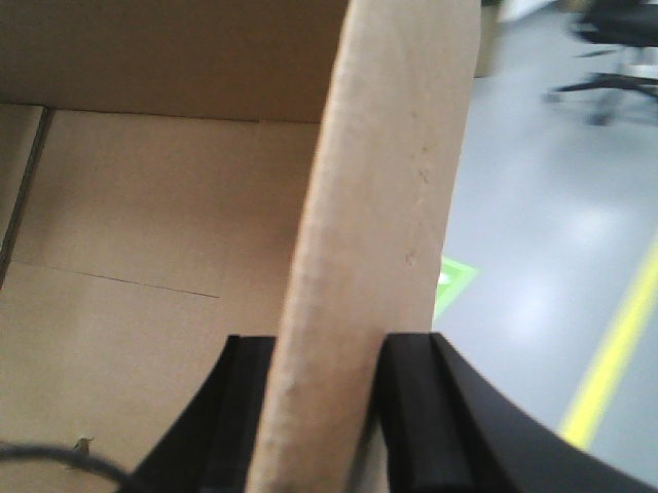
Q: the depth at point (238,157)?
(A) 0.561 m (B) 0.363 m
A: B
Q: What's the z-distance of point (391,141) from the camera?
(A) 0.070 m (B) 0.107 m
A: B
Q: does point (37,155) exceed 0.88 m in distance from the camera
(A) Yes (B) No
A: B
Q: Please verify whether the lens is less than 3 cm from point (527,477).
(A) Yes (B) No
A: B
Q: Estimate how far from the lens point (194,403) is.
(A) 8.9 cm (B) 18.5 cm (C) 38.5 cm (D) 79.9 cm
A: A
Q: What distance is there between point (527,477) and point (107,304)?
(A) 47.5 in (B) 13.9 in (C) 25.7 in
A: B
